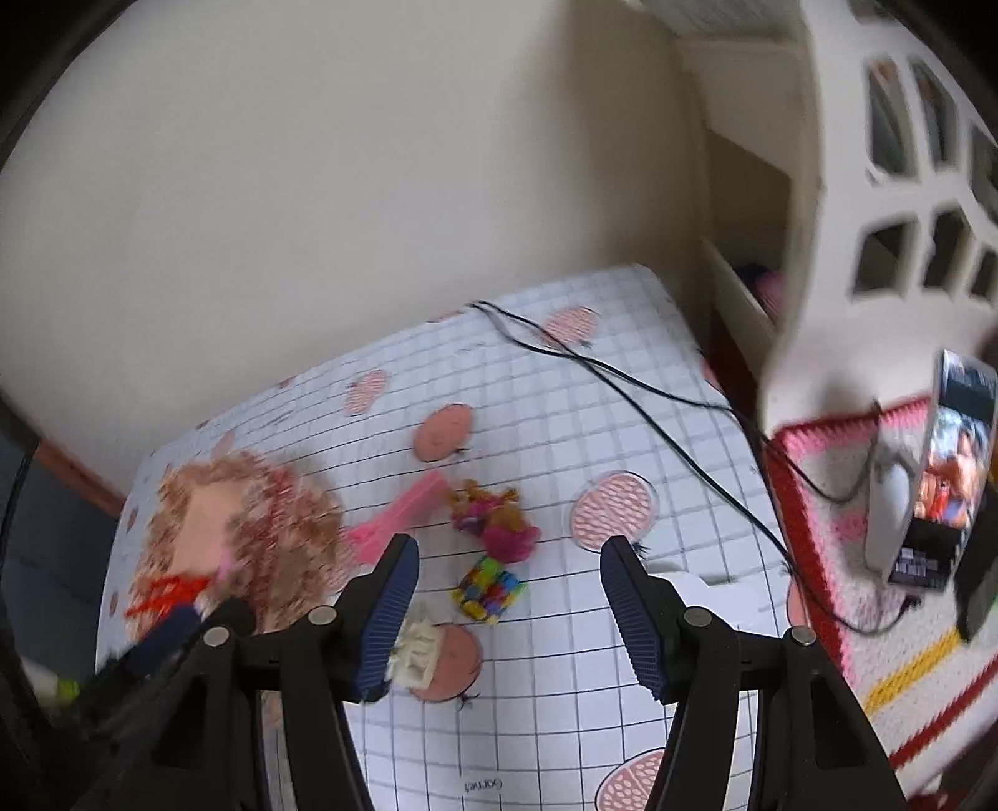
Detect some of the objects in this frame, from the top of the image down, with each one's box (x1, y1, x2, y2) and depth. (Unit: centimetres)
- pink plastic object: [345, 470, 451, 565], 30.7 cm
- small pink doll toy: [450, 480, 540, 565], 25.8 cm
- pink plastic object: [481, 525, 540, 565], 25.8 cm
- colorful puzzle cube: [452, 556, 526, 624], 24.3 cm
- white plastic object: [649, 571, 768, 629], 20.3 cm
- white plastic object: [389, 616, 443, 689], 25.8 cm

